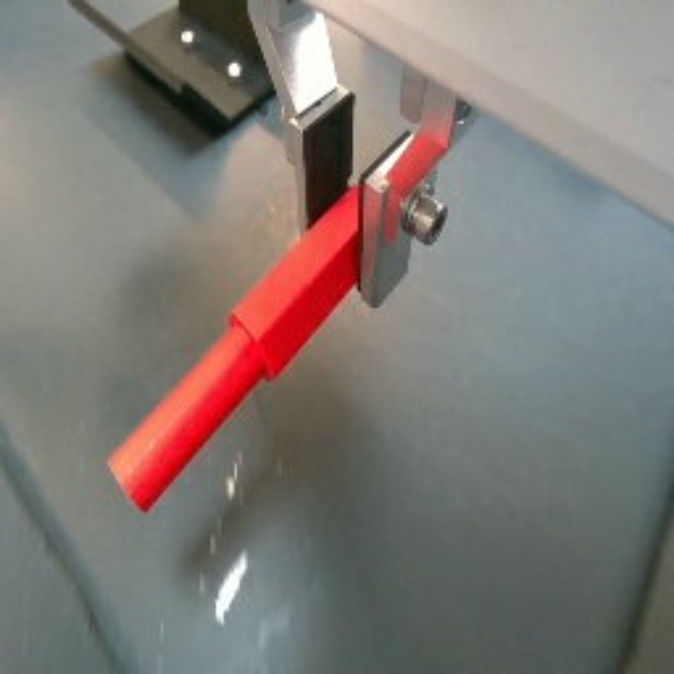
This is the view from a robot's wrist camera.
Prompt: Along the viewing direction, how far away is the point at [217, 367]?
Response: 12.8 centimetres

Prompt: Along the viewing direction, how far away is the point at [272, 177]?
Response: 24.7 centimetres

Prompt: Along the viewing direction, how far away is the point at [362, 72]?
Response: 30.0 centimetres

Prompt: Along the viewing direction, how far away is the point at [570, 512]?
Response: 16.4 centimetres

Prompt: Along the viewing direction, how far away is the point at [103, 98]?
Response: 28.0 centimetres

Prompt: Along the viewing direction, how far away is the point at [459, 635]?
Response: 14.4 centimetres

